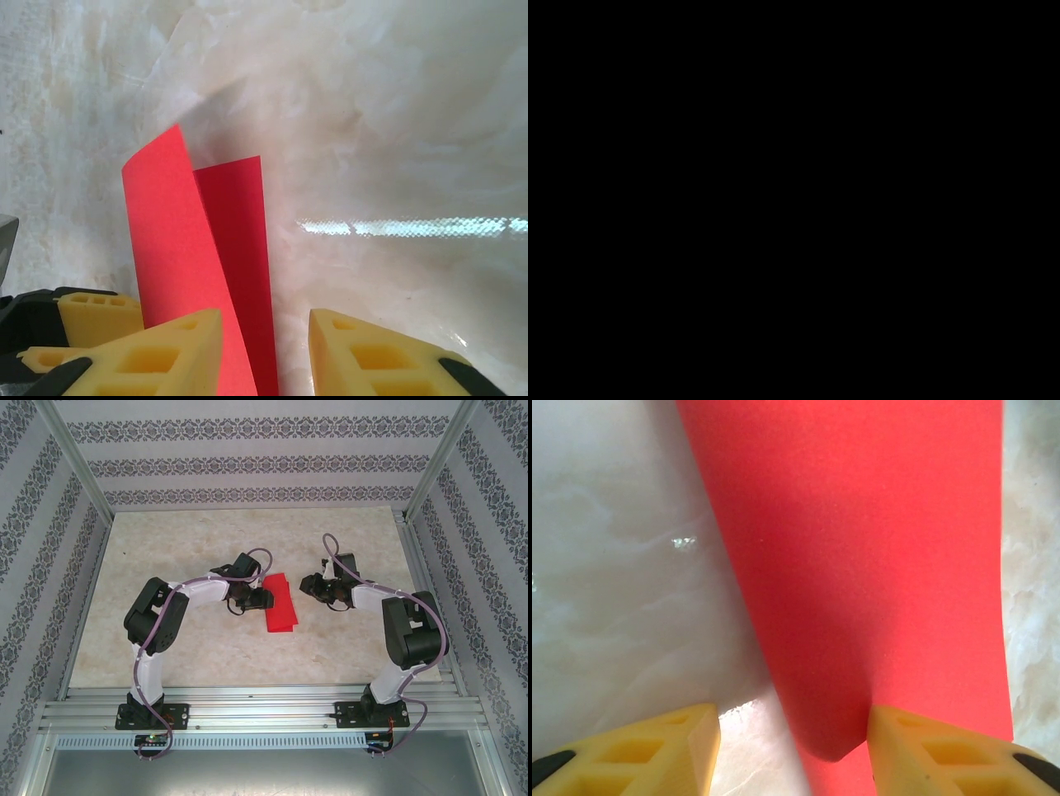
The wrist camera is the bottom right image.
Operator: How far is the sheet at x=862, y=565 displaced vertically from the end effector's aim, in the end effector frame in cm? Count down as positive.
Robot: -3.6
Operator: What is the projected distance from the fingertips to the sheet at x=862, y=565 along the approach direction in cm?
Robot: 2.9
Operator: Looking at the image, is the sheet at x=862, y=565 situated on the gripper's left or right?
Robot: right
